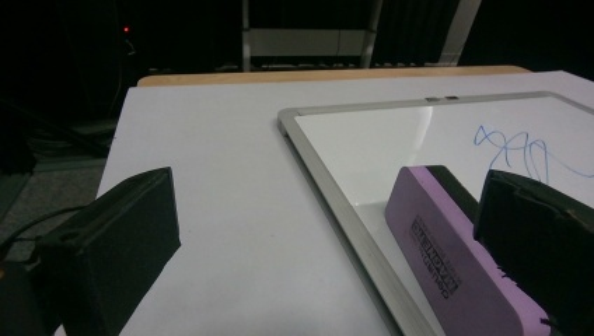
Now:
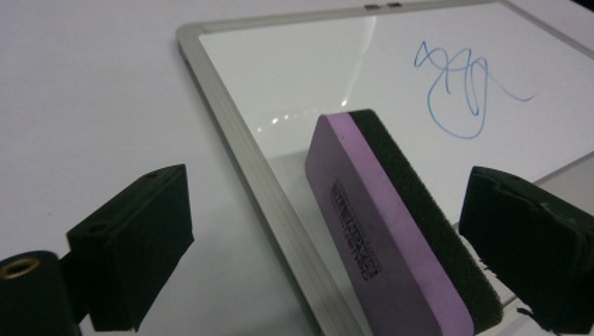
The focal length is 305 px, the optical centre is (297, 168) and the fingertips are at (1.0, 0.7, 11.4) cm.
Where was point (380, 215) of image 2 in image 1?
[458, 234]
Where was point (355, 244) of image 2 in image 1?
[434, 267]
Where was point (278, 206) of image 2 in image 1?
[364, 241]
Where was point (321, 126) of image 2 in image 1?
[403, 175]
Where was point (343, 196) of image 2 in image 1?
[423, 228]
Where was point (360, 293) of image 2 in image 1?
[440, 312]
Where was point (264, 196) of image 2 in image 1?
[352, 232]
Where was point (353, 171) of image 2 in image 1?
[432, 204]
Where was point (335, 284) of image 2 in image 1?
[416, 305]
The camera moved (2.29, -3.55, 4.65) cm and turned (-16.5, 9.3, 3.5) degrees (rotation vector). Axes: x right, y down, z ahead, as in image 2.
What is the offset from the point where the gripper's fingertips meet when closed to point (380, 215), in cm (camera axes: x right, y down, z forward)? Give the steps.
In image 1: (458, 234)
Lens distortion: small
Without the rotation = (458, 234) rotated by (16.5, -9.3, -3.5) degrees = (398, 136)
Disparity in y = 136 - 215 = -79 px
Pixels from centre = 136 - 168 = -32 px
Depth = (focal length * move down - pixels from centre * move ahead) / disparity = (305 * (-3.55) - (-32) * 4.65) / (-79) = (-1082.75 - (-148.8)) / (-79) = -933.95 / (-79) = 11.8 cm
Right of the camera = (x - centre x) * depth / focal length = (380 - 297) * 11.8 / 305 = 3.2 cm
Down from the camera = (y - centre y) * depth / focal length = (215 - 168) * 11.8 / 305 = 1.8 cm
Offset = (right, down, depth) - fingertips = (3.2, 1.8, 11.8) - (1.0, 0.7, 11.4) = (2.2, 1.1, 0.4) cm
Between the fingers? maybe
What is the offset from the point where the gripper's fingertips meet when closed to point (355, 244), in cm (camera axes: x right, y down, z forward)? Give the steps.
In image 1: (434, 267)
Lens distortion: small
Without the rotation = (434, 267) rotated by (16.5, -9.3, -3.5) degrees = (376, 167)
Disparity in y = 167 - 244 = -77 px
Pixels from centre = 167 - 168 = -1 px
Depth = (focal length * move down - pixels from centre * move ahead) / disparity = (305 * (-3.55) - (-1) * 4.65) / (-77) = (-1082.75 - (-4.65)) / (-77) = -1078.1 / (-77) = 14.0 cm
Right of the camera = (x - centre x) * depth / focal length = (355 - 297) * 14.0 / 305 = 2.7 cm
Down from the camera = (y - centre y) * depth / focal length = (244 - 168) * 14.0 / 305 = 3.5 cm
Offset = (right, down, depth) - fingertips = (2.7, 3.5, 14.0) - (1.0, 0.7, 11.4) = (1.7, 2.8, 2.6) cm
Between the fingers? no
